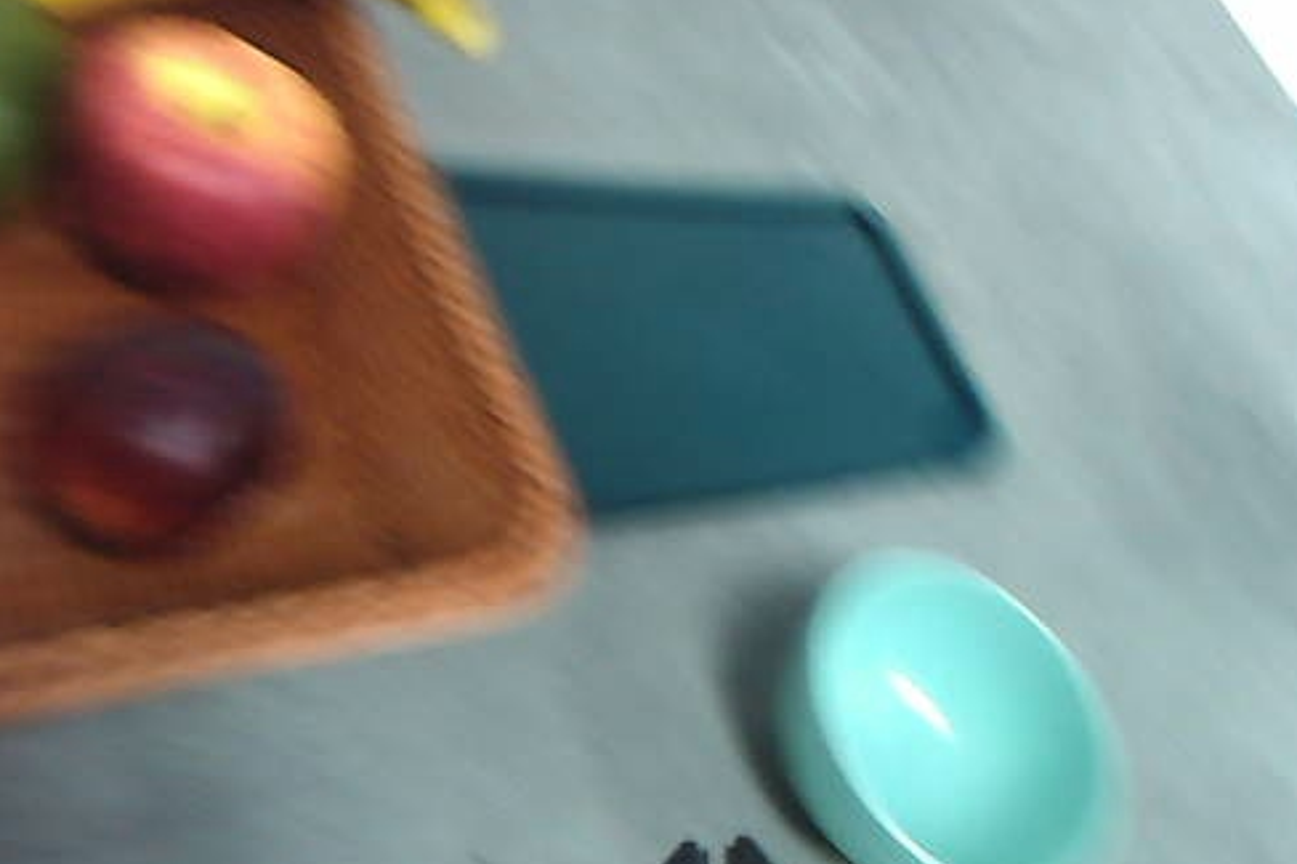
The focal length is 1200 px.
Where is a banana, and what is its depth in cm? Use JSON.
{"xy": [447, 1], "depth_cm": 37.0}
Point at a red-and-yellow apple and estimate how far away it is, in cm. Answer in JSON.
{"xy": [211, 158], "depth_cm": 32.9}
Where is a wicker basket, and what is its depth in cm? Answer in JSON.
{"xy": [418, 517], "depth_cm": 36.4}
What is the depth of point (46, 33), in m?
0.341
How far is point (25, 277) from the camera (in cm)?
35.5
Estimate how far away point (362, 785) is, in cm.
34.4
